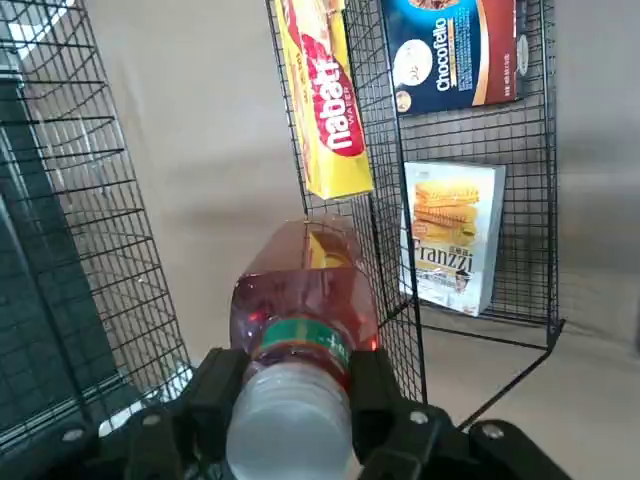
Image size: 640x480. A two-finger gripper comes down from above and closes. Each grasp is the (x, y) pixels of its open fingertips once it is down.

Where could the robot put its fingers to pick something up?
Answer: [[538, 224], [572, 234]]

